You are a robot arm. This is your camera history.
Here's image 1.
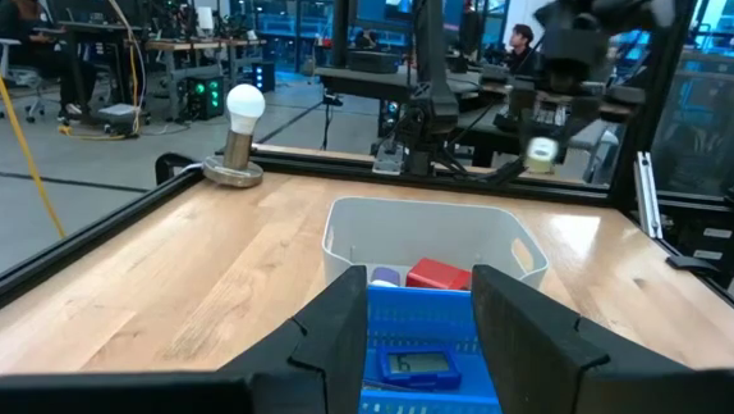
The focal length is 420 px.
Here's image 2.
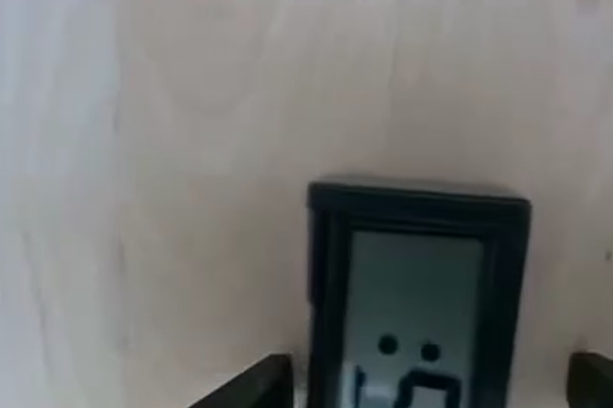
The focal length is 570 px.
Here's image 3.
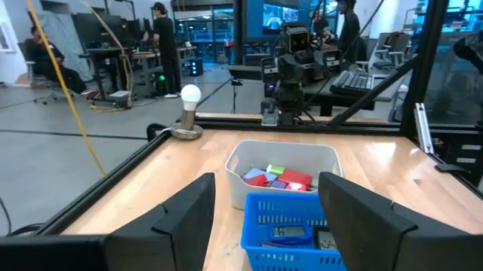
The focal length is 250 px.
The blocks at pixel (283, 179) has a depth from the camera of 18.7 inches.
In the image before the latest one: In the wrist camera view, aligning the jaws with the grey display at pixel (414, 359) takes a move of 0.1 inches left and 0.3 inches up.
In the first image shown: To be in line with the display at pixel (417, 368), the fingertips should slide 0.7 inches right.
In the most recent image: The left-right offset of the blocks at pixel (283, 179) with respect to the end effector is 2.6 inches right.
